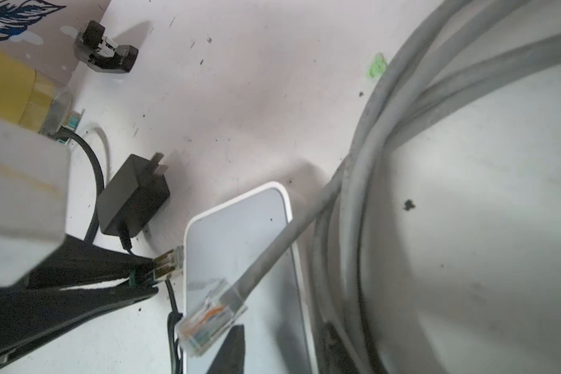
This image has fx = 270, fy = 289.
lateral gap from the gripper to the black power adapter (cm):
left: 9.9
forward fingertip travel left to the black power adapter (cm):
10.2
